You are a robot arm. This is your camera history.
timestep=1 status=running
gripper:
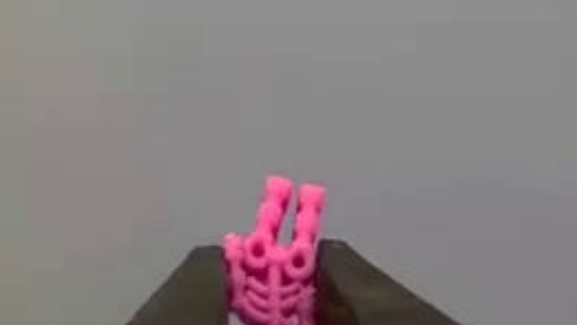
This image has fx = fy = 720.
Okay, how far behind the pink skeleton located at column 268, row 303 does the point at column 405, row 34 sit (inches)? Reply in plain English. 3.5 inches more distance.
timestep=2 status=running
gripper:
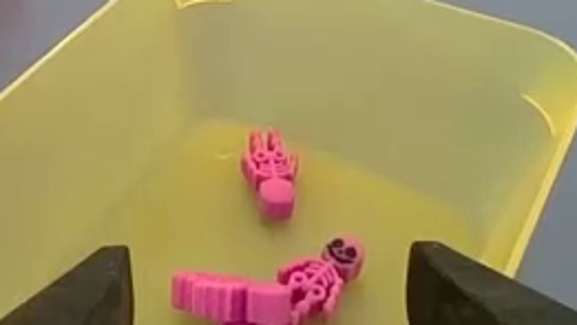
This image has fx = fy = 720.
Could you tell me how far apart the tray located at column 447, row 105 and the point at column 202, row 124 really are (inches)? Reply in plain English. 3.4 inches
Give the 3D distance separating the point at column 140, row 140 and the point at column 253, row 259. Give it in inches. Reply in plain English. My estimate is 2.2 inches.
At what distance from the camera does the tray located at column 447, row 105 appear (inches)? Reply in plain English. That's 8.8 inches.
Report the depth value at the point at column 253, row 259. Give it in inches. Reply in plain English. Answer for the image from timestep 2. Looks like 8.7 inches.
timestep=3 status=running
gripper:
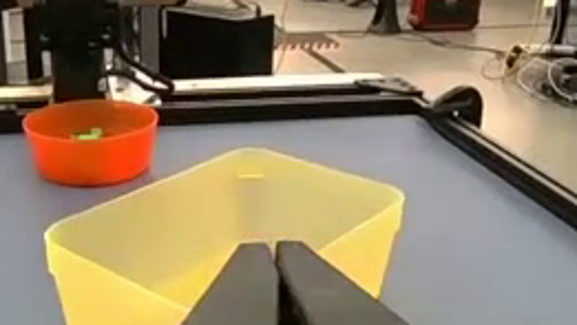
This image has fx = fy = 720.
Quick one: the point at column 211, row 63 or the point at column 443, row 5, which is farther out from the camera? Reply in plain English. The point at column 443, row 5 is the more distant one.
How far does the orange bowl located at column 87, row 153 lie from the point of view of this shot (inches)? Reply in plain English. About 22.7 inches.
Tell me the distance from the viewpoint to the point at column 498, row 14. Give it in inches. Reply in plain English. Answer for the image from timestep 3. Roughly 228.5 inches from the viewpoint.
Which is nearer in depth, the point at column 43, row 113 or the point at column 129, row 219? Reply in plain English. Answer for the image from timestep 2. the point at column 43, row 113
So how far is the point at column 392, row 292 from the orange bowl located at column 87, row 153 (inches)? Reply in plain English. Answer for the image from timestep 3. My estimate is 10.7 inches.
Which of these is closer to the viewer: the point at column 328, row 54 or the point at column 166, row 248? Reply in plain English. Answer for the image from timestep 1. The point at column 166, row 248 sits closer.
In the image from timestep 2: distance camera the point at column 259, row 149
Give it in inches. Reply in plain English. It's roughly 9.6 inches from the lens.
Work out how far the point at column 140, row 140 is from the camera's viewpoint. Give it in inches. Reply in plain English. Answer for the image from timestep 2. The depth is 9.3 inches.
